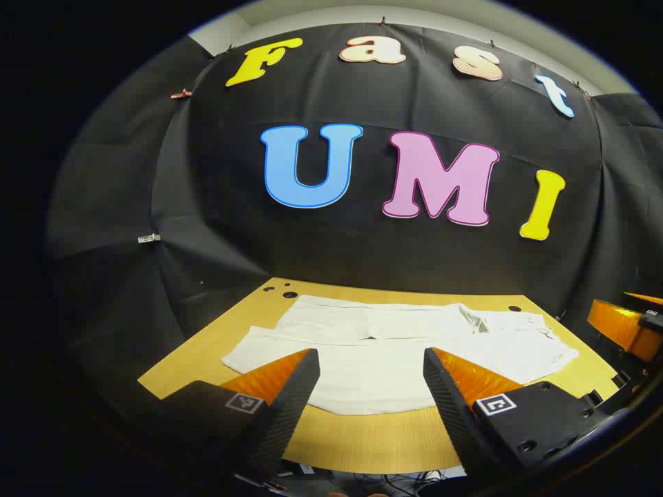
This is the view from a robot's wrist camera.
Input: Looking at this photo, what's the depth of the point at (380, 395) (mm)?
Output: about 298 mm
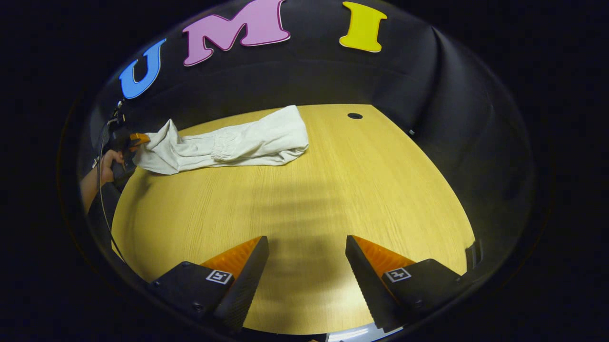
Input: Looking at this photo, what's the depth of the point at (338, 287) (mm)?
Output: about 162 mm
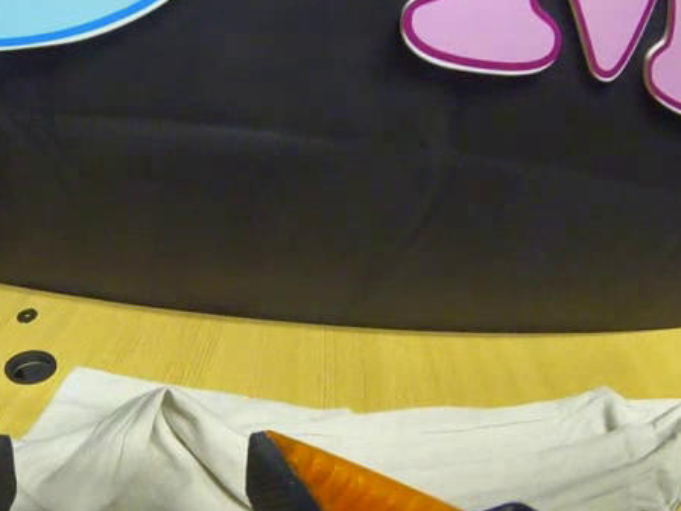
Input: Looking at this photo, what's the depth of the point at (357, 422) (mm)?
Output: about 420 mm
